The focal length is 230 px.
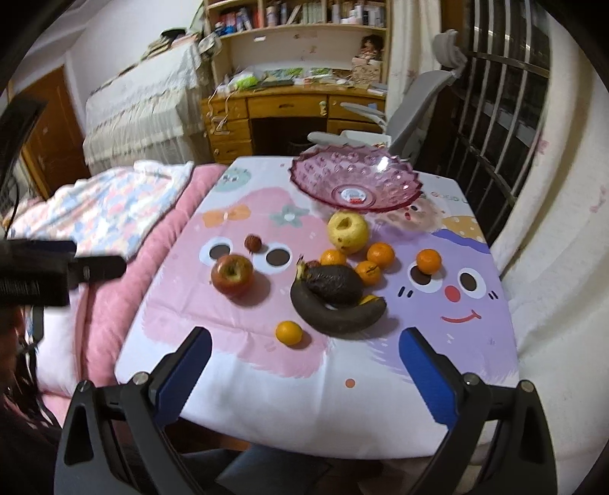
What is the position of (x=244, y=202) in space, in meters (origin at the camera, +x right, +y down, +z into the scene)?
(-0.137, -0.133, 0.497)

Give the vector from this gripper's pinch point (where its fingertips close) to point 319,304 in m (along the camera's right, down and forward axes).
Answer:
(0.017, 0.019, 0.174)

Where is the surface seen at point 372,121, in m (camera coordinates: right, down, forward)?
(0.383, -0.813, 1.131)

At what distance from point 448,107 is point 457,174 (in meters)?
0.33

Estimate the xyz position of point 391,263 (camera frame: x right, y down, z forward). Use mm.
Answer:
(146, 2, 377)

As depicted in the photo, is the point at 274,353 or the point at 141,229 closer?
the point at 274,353

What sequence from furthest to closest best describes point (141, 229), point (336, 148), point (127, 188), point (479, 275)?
point (127, 188) → point (141, 229) → point (336, 148) → point (479, 275)

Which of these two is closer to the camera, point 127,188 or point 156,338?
point 156,338

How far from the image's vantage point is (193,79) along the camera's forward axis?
1.07 meters

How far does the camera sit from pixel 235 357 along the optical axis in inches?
11.40

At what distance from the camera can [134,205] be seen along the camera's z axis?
742 millimetres

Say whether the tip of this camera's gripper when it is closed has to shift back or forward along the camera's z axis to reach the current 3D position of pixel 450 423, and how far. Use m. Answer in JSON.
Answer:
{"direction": "back", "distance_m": 0.068}

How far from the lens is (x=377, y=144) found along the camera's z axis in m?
0.99

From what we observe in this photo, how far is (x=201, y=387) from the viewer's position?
10.22 inches

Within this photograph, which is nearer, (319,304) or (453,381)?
(453,381)

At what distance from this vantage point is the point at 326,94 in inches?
41.47

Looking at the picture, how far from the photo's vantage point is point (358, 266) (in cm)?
34.2

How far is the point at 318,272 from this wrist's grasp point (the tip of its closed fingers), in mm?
184

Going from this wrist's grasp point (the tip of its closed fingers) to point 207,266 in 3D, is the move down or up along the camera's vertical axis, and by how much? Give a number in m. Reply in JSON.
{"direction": "up", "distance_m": 0.030}

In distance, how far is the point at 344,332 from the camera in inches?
11.34

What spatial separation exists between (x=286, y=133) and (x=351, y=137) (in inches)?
32.92

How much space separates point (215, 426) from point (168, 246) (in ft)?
1.87

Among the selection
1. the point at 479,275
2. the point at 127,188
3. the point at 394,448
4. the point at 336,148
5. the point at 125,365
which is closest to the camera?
the point at 394,448

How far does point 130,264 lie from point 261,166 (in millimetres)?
493

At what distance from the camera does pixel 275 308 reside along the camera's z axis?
335 mm

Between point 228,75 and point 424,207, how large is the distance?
1.77m

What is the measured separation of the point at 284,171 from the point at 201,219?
0.24m
